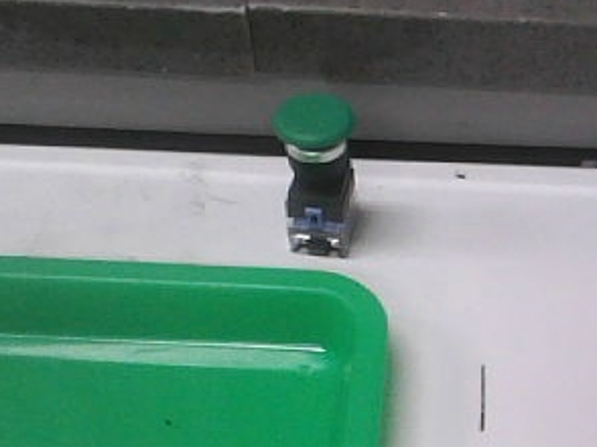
50 mm wide hole, the green button at column 311, row 122 pass or not Yes
Taking depth into account, what's the distance between the green button at column 311, row 122 and the green tray at column 31, row 429 (mm)? Estimated: 184 mm.
